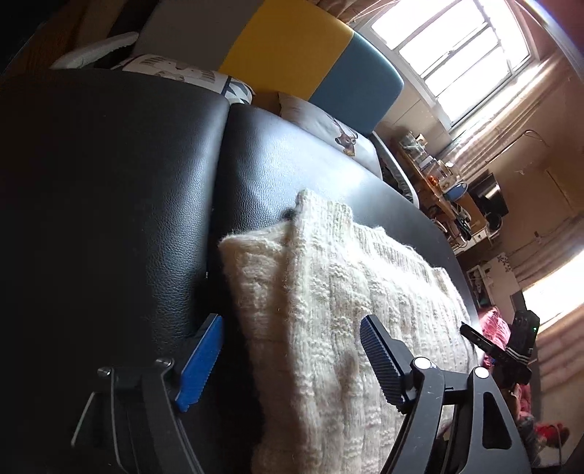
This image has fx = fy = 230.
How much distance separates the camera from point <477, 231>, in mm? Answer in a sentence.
Seen from the camera, point <477, 231> lies at a depth of 1671 mm.
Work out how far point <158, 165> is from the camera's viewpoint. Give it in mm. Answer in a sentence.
From where the picture was taken, point <158, 165> is about 166 mm away.
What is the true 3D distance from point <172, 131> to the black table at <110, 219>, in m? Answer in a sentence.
Going straight from point <172, 131> to the black table at <110, 219> covers 0.137 m.
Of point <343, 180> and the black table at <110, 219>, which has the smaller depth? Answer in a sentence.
Out of point <343, 180> and the black table at <110, 219>, closest to the camera is the black table at <110, 219>.
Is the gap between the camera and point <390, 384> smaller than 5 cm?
no
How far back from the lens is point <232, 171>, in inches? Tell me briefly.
Looking through the camera, point <232, 171> is about 8.7 in away.
